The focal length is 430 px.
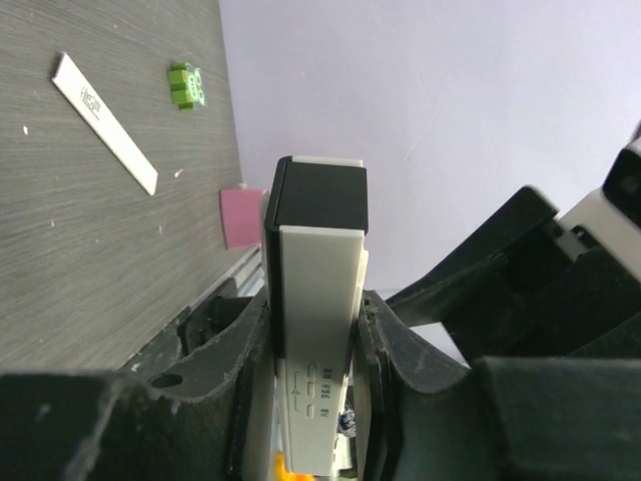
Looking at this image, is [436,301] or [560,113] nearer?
[436,301]

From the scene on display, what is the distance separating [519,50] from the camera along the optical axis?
756 mm

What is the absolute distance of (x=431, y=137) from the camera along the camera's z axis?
796 millimetres

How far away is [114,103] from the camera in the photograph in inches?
15.27

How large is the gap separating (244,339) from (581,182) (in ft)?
2.855

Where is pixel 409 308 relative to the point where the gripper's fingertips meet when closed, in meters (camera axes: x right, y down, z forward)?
(0.048, 0.018, 0.082)

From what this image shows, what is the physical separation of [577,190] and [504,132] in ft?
0.586

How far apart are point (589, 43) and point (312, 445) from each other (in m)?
0.860

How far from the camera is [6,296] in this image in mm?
254

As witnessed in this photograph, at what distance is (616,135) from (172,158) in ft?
2.515

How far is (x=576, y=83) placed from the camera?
0.760 metres

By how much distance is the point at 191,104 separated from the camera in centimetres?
53.4

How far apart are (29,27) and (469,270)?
32.3 cm

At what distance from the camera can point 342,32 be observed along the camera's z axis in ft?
2.525

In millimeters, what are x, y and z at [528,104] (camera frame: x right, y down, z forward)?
(376, -246, 773)

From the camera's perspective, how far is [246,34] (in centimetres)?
77.9

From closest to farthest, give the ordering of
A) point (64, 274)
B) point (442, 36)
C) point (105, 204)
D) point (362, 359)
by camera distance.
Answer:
point (362, 359), point (64, 274), point (105, 204), point (442, 36)

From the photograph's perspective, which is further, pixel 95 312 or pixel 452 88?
pixel 452 88

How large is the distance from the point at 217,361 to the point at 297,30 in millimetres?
796

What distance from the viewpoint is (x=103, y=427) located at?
0.104 feet

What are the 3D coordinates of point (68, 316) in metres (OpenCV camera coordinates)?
(-0.176, 0.053, 0.304)

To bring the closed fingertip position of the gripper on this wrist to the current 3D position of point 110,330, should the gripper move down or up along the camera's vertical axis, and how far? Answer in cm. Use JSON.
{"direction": "down", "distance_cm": 5.4}

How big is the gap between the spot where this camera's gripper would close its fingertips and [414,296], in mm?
92

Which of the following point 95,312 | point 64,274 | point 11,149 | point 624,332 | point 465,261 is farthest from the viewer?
point 95,312

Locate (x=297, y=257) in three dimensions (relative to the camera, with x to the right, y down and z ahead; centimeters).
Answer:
(-0.5, 0.4, 10.1)

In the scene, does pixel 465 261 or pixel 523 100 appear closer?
pixel 465 261

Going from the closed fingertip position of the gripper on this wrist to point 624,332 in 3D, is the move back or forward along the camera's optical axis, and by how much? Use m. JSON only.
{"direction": "forward", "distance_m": 0.042}
